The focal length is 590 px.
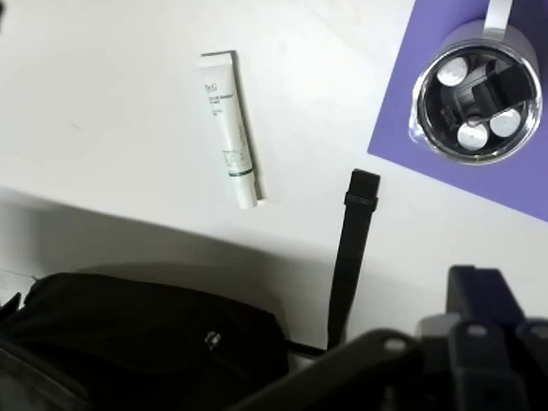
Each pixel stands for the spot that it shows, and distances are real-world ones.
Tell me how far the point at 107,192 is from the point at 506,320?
57.6 centimetres

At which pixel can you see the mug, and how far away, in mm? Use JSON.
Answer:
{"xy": [479, 105], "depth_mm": 386}

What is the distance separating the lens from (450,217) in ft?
1.73

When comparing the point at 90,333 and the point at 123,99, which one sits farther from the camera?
the point at 123,99

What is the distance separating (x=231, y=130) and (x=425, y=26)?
19.6 cm

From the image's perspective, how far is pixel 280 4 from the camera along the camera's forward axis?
0.51 meters

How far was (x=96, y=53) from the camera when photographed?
59.1 cm

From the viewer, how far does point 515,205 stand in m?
0.50

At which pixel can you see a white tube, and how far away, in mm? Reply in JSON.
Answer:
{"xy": [227, 124], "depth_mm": 553}

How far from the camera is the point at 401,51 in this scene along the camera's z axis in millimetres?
483

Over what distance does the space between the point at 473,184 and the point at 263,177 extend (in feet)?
0.66

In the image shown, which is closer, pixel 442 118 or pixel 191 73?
pixel 442 118

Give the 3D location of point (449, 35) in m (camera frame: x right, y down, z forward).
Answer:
(0.130, -0.126, 0.431)

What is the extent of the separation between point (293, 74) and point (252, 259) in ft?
0.67

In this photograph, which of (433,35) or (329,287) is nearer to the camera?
(433,35)

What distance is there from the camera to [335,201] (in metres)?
0.56

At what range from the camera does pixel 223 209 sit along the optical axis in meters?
0.61

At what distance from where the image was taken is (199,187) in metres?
0.61

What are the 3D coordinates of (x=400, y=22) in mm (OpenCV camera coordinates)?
(102, -147, 475)
